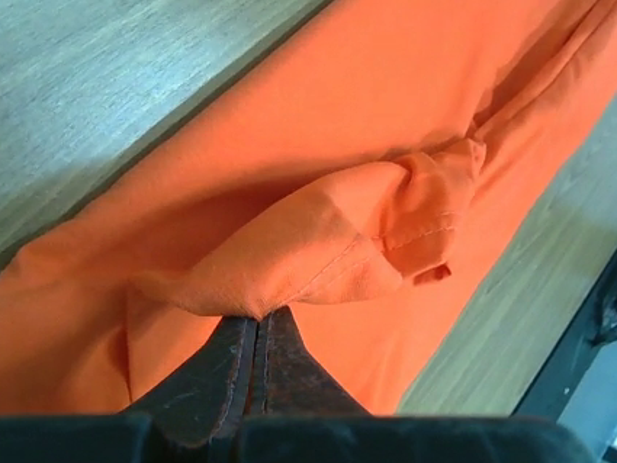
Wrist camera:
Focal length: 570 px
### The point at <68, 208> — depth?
14 centimetres

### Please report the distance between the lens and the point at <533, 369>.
52 centimetres

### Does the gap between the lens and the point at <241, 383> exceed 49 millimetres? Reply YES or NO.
YES

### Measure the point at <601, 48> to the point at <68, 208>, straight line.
33 centimetres

